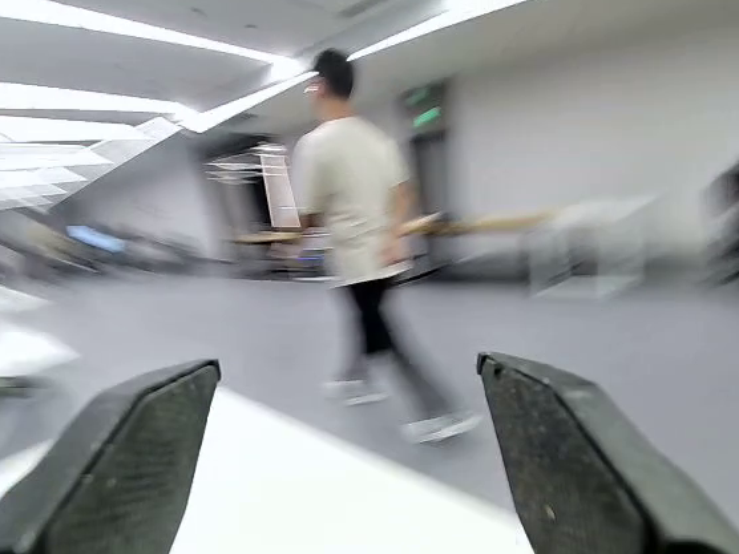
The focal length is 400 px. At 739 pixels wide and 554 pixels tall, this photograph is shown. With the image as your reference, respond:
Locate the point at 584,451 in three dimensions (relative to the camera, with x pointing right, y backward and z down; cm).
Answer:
(3.2, -5.8, 2.6)

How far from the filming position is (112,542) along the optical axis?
0.061 m

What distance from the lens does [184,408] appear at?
0.078m

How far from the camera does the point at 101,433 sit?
0.203 ft

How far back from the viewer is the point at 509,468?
84 millimetres

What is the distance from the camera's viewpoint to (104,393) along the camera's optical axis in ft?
0.243

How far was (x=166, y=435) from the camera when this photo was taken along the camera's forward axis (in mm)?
72

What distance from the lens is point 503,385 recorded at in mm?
87

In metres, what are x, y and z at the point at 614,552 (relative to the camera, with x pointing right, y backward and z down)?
(0.034, -0.052, 0.038)

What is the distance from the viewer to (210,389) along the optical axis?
9.5cm

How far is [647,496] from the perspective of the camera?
5.0 cm

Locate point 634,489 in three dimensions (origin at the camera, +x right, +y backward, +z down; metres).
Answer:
(0.035, -0.051, 0.028)
